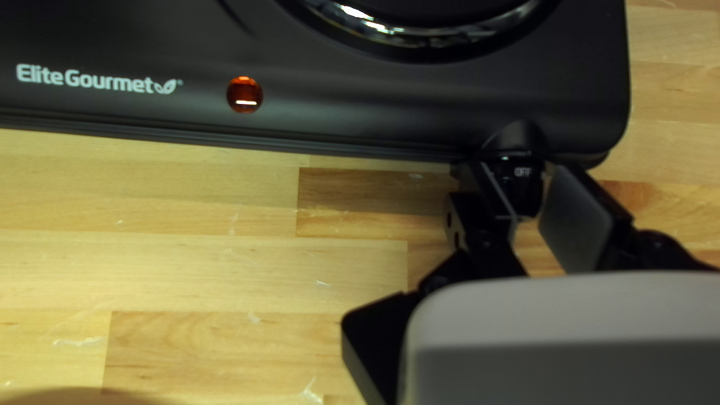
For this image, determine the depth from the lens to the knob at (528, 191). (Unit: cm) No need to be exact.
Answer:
15 centimetres or so.
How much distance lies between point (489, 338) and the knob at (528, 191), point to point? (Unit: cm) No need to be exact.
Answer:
It's about 9 centimetres.
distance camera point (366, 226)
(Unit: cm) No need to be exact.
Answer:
It's 19 centimetres away.
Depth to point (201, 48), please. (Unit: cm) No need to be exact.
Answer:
It's roughly 14 centimetres from the lens.
